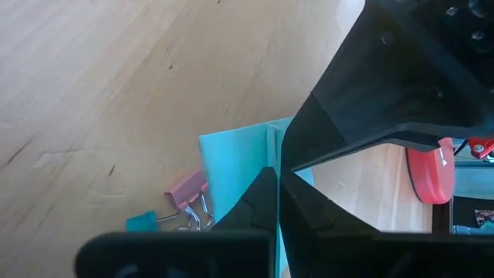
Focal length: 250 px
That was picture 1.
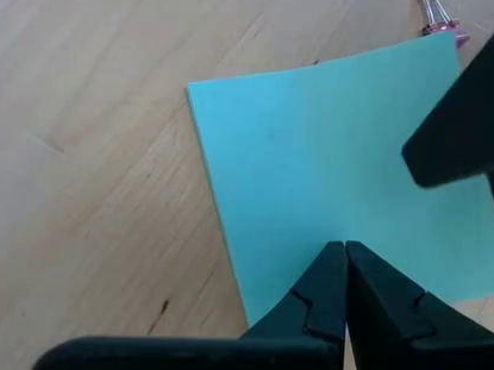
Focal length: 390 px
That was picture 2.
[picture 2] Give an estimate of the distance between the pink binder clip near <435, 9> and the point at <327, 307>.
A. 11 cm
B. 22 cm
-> A. 11 cm
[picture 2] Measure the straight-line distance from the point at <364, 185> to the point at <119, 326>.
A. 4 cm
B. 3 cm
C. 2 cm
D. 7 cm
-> D. 7 cm
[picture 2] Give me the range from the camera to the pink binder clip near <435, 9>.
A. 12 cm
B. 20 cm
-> A. 12 cm
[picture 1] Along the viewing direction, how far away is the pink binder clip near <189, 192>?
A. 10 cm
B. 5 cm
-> A. 10 cm
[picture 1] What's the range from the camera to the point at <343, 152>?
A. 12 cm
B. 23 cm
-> A. 12 cm
